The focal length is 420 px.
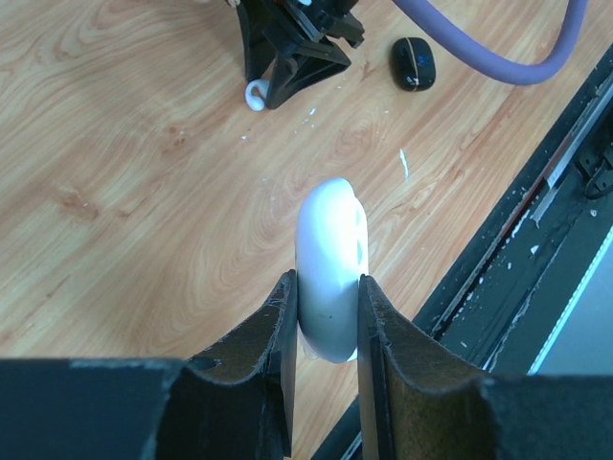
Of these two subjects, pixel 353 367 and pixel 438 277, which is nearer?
pixel 353 367

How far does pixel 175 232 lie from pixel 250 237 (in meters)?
0.061

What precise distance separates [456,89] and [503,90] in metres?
0.068

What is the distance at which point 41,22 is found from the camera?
322 mm

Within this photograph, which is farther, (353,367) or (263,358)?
(353,367)

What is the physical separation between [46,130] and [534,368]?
1.723ft

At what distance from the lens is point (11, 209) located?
0.308 m

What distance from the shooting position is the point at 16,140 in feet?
1.025

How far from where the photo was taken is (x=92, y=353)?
1.044ft

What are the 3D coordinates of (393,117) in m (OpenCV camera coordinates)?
(0.088, -0.114, 0.415)

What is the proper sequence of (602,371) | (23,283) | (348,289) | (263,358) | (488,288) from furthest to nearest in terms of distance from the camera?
1. (602,371)
2. (488,288)
3. (23,283)
4. (348,289)
5. (263,358)

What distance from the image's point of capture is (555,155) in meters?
0.489

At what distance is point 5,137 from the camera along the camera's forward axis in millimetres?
310

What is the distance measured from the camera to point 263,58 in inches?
13.60

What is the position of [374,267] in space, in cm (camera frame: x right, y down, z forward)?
(6.6, 3.7, 39.8)

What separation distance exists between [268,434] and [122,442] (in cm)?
4.4

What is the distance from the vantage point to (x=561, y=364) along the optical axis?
0.465 m
